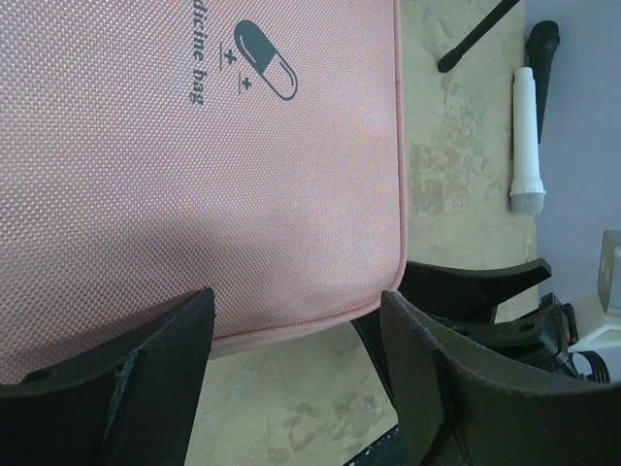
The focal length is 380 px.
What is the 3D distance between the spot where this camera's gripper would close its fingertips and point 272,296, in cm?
2.5

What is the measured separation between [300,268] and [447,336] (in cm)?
9.5

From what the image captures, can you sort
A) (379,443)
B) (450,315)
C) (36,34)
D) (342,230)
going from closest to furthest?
(36,34), (342,230), (450,315), (379,443)

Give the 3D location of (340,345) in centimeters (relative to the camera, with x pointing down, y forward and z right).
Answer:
(9.7, 33.6, 2.1)

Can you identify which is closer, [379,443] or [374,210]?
[374,210]

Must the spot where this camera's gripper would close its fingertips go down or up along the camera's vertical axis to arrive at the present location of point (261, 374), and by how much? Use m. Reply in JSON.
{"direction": "down", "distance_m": 0.078}

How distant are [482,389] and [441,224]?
0.42m

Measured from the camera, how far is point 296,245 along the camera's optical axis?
179 millimetres

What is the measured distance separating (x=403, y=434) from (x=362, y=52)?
0.19m

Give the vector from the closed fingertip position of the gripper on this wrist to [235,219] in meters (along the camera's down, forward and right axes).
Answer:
(-0.031, 0.006, -0.025)

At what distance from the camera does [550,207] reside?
67.3 cm

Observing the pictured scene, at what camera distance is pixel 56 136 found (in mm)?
110

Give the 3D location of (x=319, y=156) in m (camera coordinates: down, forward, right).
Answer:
(-0.040, 0.189, 0.001)

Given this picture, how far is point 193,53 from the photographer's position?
0.14 metres

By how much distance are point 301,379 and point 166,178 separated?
0.22 meters

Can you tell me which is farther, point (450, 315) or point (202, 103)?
point (450, 315)

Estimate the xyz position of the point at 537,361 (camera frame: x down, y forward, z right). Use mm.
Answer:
(61, 182, 107)

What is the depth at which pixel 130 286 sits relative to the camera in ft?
0.41

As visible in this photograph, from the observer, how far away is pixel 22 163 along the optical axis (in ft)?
0.34

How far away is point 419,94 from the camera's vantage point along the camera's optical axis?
42.5 cm

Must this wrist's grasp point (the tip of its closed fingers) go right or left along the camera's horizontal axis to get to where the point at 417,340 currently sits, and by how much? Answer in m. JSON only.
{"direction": "right", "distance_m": 0.034}

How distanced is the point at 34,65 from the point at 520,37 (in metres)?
0.74

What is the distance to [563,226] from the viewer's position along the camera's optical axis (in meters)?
0.67

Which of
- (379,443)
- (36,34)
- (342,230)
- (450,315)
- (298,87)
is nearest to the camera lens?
(36,34)

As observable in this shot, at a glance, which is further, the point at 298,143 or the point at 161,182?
the point at 298,143

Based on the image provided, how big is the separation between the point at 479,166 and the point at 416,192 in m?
0.17

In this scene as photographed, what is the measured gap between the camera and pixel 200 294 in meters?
0.14
